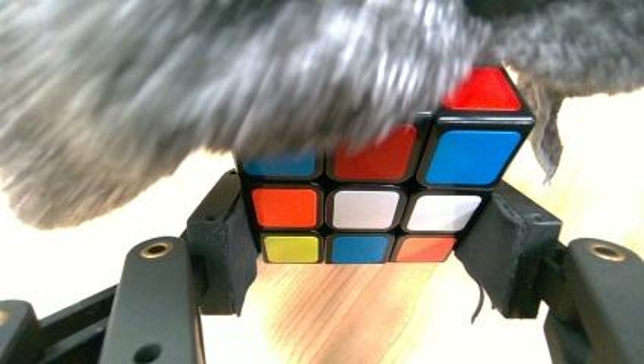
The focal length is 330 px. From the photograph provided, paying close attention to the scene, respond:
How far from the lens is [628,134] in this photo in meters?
0.203

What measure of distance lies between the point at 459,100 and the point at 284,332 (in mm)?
113

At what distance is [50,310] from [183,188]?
0.247 feet

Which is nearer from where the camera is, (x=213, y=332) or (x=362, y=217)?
(x=362, y=217)

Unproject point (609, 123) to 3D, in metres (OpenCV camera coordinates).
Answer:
(0.183, -0.037, 0.208)

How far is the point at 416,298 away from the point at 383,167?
0.092 m

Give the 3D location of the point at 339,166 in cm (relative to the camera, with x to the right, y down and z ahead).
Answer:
(0.4, -0.4, 7.5)

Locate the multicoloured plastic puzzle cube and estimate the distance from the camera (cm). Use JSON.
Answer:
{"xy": [365, 208], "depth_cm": 8.4}

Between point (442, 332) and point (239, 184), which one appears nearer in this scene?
point (239, 184)

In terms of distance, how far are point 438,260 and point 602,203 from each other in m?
0.132

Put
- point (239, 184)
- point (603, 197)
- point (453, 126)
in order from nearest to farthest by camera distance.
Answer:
point (453, 126) → point (239, 184) → point (603, 197)

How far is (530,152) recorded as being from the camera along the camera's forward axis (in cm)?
19.3

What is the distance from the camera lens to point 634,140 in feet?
0.656

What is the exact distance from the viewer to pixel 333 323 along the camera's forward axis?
5.43 inches

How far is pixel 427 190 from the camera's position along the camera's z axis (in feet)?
0.266

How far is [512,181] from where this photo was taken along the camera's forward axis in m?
0.181

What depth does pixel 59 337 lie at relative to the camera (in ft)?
0.201

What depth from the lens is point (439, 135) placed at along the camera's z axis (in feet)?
0.227
